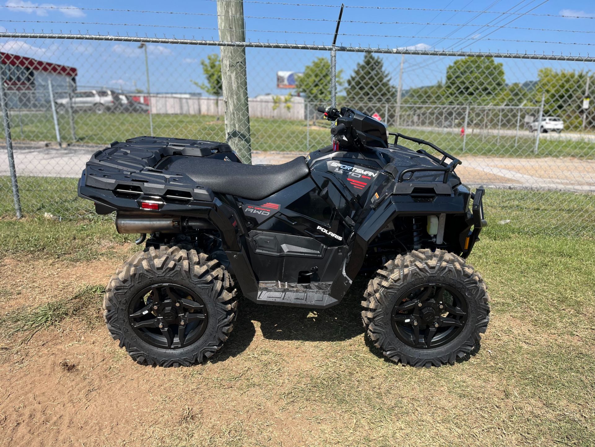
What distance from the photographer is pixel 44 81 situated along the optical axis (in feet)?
56.3

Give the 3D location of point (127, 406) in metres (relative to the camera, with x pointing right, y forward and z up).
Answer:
(-1.04, 2.63, -1.11)

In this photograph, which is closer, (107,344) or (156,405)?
(156,405)

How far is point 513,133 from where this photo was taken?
57.8 feet

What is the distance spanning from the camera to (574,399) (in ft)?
8.98

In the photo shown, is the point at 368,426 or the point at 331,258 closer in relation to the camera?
the point at 368,426

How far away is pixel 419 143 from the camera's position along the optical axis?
11.8 feet

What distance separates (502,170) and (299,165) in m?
10.7

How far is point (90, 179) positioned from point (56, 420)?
145 cm

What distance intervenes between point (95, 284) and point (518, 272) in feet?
14.2

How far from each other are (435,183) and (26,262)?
418 cm

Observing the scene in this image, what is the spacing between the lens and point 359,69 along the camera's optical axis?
28.0 metres

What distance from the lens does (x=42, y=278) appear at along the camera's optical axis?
4.23m

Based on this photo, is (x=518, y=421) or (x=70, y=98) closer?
(x=518, y=421)

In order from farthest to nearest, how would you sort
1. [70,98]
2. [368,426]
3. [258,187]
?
[70,98] → [258,187] → [368,426]

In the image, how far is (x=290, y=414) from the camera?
2.60m

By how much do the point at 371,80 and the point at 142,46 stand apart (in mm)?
26888

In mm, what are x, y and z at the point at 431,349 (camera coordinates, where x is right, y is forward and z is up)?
(958, 3082, -896)

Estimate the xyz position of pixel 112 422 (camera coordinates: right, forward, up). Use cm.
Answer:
(-107, 250, -115)

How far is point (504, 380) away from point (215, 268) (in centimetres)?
212

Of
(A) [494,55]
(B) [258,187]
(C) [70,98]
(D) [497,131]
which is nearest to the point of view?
(B) [258,187]

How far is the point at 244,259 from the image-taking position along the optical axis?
2.99 metres

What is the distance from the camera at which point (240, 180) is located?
2982mm
